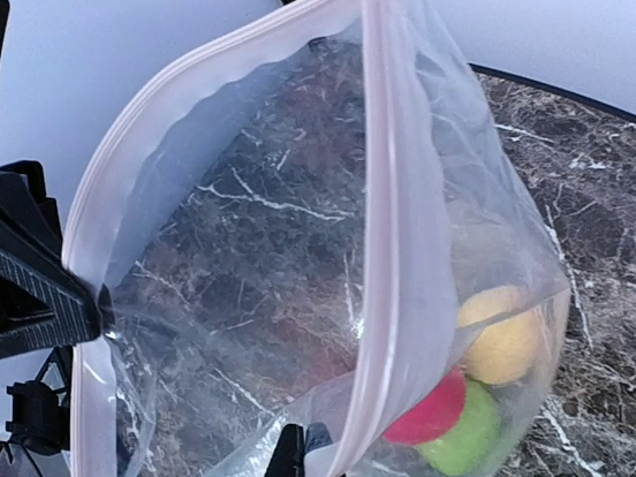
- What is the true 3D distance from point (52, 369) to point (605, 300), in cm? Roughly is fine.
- 81 cm
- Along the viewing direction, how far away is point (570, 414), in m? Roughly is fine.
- 0.27 m
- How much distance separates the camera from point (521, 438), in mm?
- 280 mm
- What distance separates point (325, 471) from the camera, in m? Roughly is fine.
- 0.07 m
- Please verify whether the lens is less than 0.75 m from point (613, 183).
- yep
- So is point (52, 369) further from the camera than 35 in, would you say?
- nope
